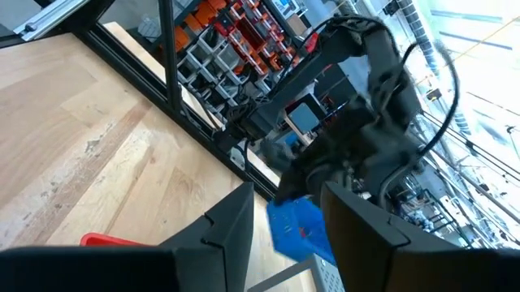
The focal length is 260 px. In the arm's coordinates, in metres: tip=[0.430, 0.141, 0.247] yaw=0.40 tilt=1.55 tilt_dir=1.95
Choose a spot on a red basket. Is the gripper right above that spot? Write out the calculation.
Red basket: pixel (93, 238)
Spot straight below the gripper: below the picture
Gap right in the picture ~ -0.035 m
Gap up in the picture ~ 0.085 m
Picture right, in the arm's axes = (cos(yaw), sin(yaw)) = (cos(0.40), sin(0.40)) = (0.921, 0.389)
Picture up, in the arm's axes = (-sin(yaw), cos(yaw)) = (-0.389, 0.921)
Move = gap right * picture right + gap up * picture up = -0.035 * (0.921, 0.389) + 0.085 * (-0.389, 0.921) = (-0.065, 0.065) m
New position = tip + move = (0.430, 0.141) + (-0.065, 0.065) = (0.365, 0.206) m
Length of the move = sqrt((-0.065)**2 + 0.065**2) = 0.092 m
Lined up (within 0.02 m)? 0.092 >= 0.02, so no
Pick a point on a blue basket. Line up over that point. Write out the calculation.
Blue basket: pixel (305, 217)
Spot straight below the gripper: below the picture
Gap right in the picture ~ 0.191 m
Gap up in the picture ~ 0.257 m
Picture right, in the arm's axes = (cos(yaw), sin(yaw)) = (cos(0.40), sin(0.40)) = (0.921, 0.389)
Picture up, in the arm's axes = (-sin(yaw), cos(yaw)) = (-0.389, 0.921)
Move = gap right * picture right + gap up * picture up = 0.191 * (0.921, 0.389) + 0.257 * (-0.389, 0.921) = (0.076, 0.311) m
New position = tip + move = (0.430, 0.141) + (0.076, 0.311) = (0.506, 0.452) m
Length of the move = sqrt(0.076**2 + 0.311**2) = 0.320 m
Lined up before the move (within 0.02 m)? 0.320 >= 0.02, so no
